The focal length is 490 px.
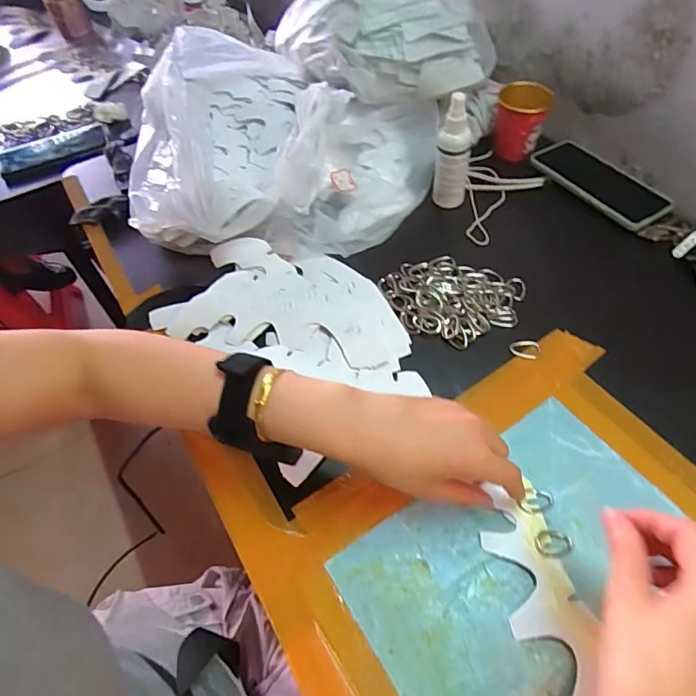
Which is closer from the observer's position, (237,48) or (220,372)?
(220,372)

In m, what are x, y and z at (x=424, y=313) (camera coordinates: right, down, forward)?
(0.079, -0.035, 0.504)

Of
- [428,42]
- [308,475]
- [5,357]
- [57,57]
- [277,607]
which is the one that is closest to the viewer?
[5,357]

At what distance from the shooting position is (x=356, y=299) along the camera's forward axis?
1.689 feet

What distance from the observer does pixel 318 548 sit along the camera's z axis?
0.38 metres

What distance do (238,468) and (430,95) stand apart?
502 mm

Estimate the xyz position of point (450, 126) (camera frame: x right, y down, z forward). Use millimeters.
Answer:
(112, -243, 538)

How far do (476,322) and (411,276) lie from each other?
0.09 meters

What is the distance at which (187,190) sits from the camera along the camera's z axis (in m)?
0.54

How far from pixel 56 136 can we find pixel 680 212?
87.7 cm

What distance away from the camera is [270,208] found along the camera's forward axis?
551 millimetres

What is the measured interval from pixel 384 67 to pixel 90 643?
1.995ft

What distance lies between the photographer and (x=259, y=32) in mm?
829

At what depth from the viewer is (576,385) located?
0.45 metres

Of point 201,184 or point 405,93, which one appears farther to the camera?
point 405,93

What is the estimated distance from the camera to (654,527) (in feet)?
0.91

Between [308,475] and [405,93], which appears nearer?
[308,475]

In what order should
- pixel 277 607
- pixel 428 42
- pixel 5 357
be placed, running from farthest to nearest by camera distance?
pixel 428 42 → pixel 277 607 → pixel 5 357

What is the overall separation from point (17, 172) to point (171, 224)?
33.9cm

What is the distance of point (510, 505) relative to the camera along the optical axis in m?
0.39

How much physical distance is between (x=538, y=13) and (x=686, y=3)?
184mm

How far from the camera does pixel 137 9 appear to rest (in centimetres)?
91.9

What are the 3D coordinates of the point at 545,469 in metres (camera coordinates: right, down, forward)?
(0.164, 0.101, 0.408)
